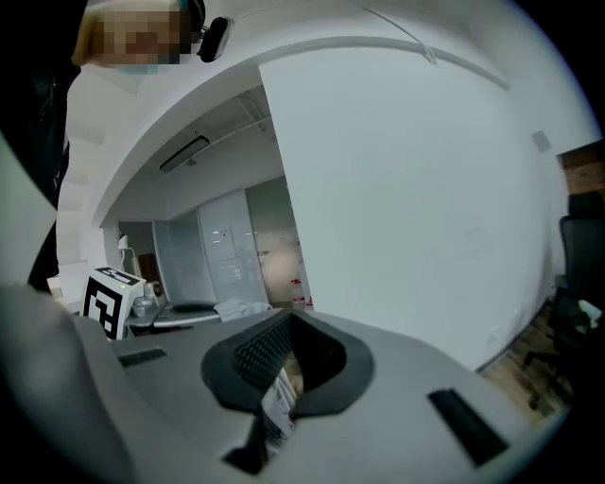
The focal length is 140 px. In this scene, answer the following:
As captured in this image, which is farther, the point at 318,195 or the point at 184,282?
the point at 184,282

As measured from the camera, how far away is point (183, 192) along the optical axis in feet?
9.129

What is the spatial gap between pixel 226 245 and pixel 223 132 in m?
2.234

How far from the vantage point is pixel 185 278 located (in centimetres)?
299.8

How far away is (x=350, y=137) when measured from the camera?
0.402m

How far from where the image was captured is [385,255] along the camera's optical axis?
40.8 centimetres

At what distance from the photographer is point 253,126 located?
93.56 inches

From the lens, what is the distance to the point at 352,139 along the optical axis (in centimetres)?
40.1

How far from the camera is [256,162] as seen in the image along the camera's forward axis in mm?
2451

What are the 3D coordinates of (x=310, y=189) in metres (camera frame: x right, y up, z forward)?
(0.049, 0.171, 0.440)

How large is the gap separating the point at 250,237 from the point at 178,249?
6.960 feet

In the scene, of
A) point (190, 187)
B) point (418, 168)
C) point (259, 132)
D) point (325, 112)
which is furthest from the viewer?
point (190, 187)

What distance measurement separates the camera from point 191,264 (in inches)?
115.63

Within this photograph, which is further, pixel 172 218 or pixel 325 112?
pixel 172 218

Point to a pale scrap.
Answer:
[276,402]

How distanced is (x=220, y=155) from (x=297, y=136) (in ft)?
9.947

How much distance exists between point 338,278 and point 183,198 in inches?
149.59

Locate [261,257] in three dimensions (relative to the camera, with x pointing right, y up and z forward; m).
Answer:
(-0.624, -0.272, 2.602)
